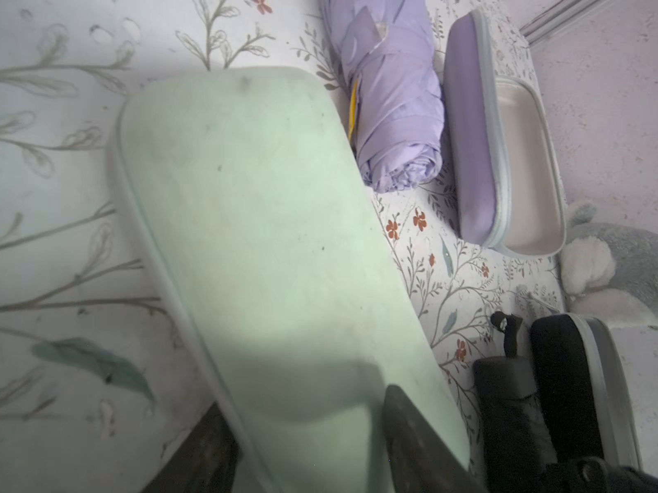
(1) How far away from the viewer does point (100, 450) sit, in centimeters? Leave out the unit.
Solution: 7.4
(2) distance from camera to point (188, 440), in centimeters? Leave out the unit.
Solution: 6.6
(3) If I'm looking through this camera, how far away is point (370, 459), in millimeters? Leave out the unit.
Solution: 90
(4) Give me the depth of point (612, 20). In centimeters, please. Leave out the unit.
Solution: 53.8
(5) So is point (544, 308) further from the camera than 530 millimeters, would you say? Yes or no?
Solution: No.
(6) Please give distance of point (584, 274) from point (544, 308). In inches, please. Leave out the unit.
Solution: 4.2
